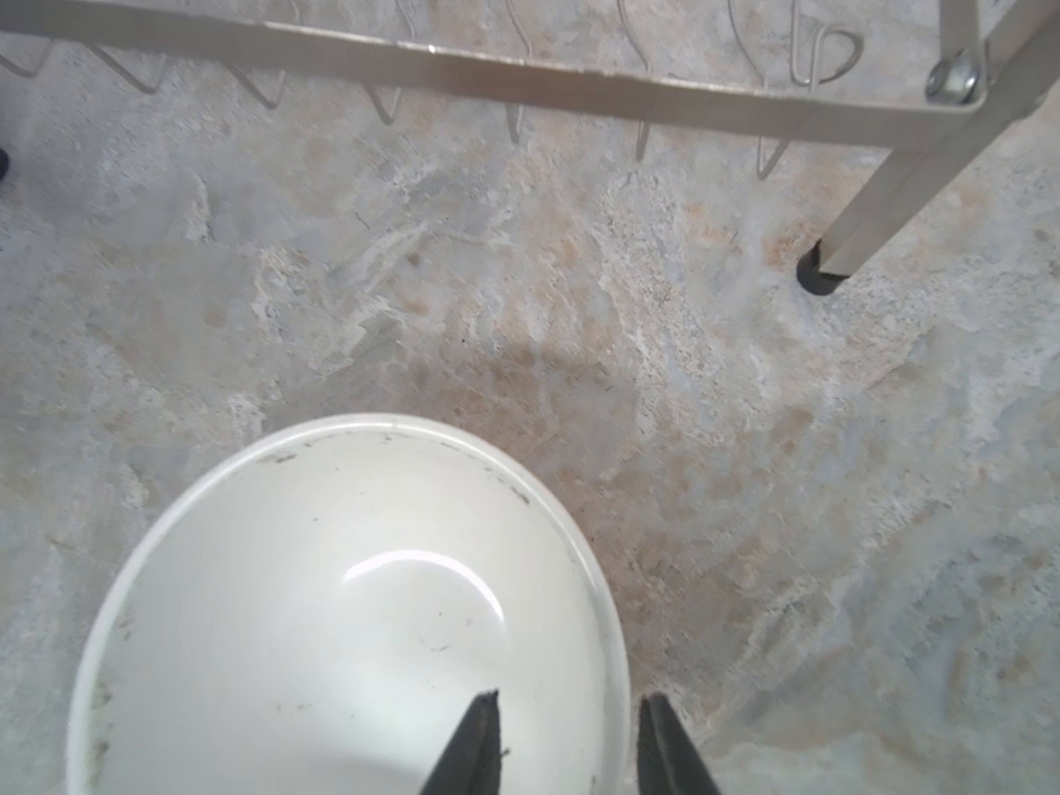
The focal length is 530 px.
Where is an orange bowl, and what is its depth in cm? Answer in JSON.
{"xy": [344, 638], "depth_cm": 15.7}
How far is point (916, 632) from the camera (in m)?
0.171
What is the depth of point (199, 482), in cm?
12.1
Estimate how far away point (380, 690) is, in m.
0.158
